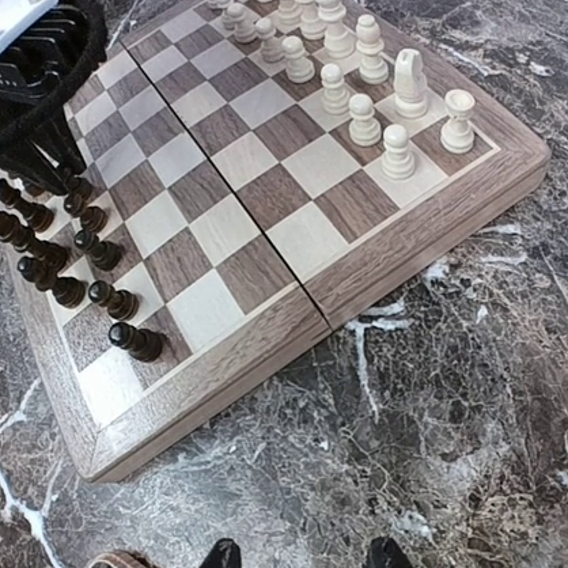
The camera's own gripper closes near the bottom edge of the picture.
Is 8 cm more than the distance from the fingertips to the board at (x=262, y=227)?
No

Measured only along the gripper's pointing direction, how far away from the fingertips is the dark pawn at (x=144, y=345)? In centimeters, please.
11.7 cm in the pointing direction.

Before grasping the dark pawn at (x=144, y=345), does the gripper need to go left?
Yes

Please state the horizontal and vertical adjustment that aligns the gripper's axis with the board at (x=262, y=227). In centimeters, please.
Go 2.0 cm to the left and 3.4 cm up.

